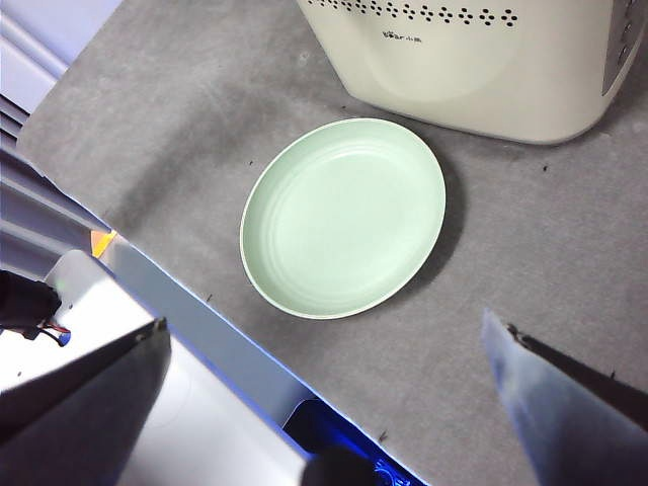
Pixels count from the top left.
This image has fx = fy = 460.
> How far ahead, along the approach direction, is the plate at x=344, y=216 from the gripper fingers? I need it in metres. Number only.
0.293
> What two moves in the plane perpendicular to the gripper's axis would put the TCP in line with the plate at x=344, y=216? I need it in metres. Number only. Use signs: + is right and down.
(0.013, 0.060)
